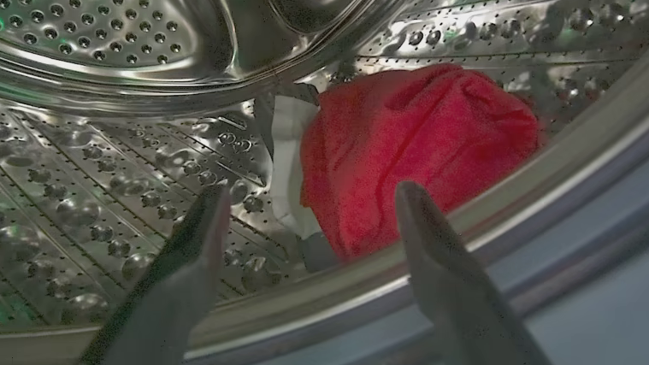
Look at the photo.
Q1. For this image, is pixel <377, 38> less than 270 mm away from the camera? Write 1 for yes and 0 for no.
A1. 0

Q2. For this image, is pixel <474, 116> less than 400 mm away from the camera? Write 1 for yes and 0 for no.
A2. 1

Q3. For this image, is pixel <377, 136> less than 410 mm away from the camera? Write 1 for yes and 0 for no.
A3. 1

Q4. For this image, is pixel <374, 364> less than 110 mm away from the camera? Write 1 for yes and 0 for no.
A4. 0

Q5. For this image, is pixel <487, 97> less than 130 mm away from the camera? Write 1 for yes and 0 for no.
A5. 0

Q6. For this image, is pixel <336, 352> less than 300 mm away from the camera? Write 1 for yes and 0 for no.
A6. 1

